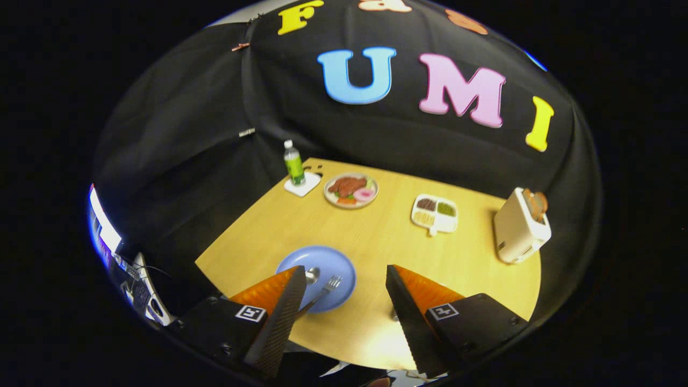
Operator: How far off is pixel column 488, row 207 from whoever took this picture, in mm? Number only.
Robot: 535
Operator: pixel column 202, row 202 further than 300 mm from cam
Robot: yes
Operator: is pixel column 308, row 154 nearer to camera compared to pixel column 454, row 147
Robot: no
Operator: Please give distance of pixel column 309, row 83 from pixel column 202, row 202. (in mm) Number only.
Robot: 886
